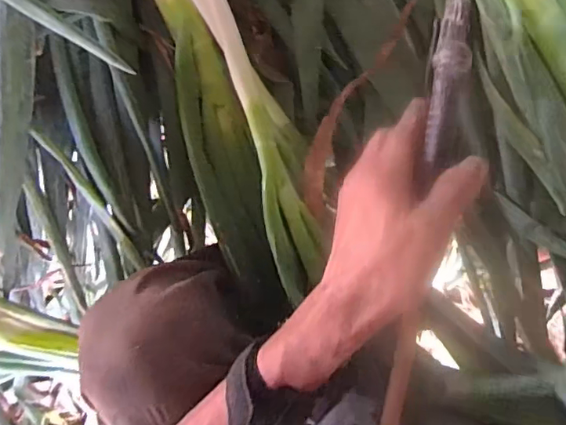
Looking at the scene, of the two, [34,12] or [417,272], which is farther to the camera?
[34,12]

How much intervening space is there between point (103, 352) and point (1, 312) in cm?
16.5

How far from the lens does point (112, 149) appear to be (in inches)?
20.86

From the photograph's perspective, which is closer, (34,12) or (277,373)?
(277,373)

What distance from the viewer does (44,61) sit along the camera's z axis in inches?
20.21

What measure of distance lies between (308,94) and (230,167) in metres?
0.104

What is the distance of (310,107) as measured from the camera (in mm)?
505

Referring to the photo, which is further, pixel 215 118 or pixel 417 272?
pixel 215 118

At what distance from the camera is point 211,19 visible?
1.587ft

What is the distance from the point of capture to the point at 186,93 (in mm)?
502

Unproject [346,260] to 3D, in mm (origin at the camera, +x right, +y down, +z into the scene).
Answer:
(40, 27, 329)

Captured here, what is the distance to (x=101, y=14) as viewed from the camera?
1.630 ft

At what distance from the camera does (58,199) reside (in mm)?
540

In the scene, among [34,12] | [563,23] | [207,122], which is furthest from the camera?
[207,122]

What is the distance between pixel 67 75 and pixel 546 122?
1.399ft

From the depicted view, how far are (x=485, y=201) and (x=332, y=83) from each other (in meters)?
0.194

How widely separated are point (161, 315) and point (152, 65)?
28.5 centimetres

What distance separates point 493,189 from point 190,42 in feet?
1.083

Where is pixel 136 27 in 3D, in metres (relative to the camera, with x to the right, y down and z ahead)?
(-0.152, -0.197, 0.541)

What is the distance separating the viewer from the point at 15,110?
45.8 centimetres

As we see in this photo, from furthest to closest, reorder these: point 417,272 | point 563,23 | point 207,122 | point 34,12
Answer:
point 207,122 → point 34,12 → point 563,23 → point 417,272

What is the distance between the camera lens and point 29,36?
1.500 ft

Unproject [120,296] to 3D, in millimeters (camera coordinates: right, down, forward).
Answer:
(-117, 58, 404)
